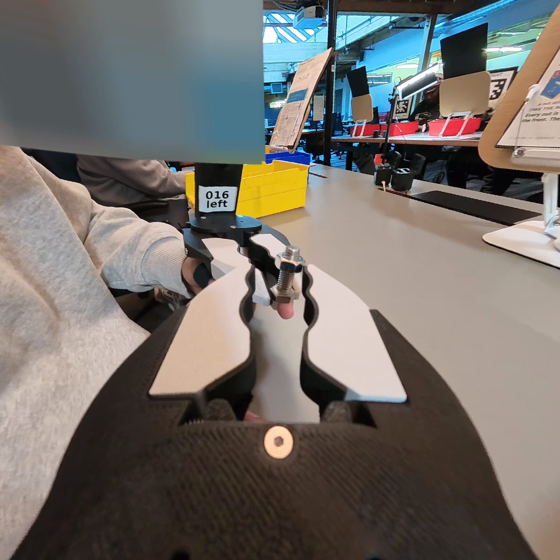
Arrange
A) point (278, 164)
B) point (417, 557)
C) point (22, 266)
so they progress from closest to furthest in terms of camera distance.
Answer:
point (417, 557) < point (22, 266) < point (278, 164)

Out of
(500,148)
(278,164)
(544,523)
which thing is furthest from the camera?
(278,164)

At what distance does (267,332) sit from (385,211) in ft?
1.549

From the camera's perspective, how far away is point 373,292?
0.321 m

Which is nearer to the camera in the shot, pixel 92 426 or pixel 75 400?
pixel 92 426

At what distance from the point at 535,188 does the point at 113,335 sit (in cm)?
274.2

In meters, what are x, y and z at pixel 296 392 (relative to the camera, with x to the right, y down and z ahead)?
(0.015, 0.102, 0.212)

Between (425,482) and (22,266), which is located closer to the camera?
(425,482)

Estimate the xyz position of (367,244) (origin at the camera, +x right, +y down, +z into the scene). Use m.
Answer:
(0.165, -0.067, 0.441)

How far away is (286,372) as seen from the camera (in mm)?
230

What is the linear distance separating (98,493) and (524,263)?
50.4cm

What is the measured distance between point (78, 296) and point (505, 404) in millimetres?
415

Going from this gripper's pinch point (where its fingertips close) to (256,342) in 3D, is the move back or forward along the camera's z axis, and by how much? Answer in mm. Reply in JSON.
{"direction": "forward", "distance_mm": 119}

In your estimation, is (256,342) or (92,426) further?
(256,342)

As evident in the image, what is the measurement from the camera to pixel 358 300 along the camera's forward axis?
10.1 cm

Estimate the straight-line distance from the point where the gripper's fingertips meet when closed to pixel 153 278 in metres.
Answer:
0.226

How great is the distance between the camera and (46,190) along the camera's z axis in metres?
0.240

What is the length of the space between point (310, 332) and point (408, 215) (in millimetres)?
570

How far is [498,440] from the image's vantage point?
0.169 metres

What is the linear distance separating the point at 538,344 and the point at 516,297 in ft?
0.262

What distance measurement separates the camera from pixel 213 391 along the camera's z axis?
65mm

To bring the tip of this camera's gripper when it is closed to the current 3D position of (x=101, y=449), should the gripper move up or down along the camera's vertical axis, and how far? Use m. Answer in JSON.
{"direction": "down", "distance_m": 0.045}

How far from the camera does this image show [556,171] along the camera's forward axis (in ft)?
0.994

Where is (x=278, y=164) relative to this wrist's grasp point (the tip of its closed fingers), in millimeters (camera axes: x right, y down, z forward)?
(-5, -355, 587)

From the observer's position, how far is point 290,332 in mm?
273

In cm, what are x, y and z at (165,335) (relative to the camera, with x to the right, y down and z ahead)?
(-4.0, 1.9, 8.1)

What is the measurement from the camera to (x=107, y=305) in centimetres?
28.4
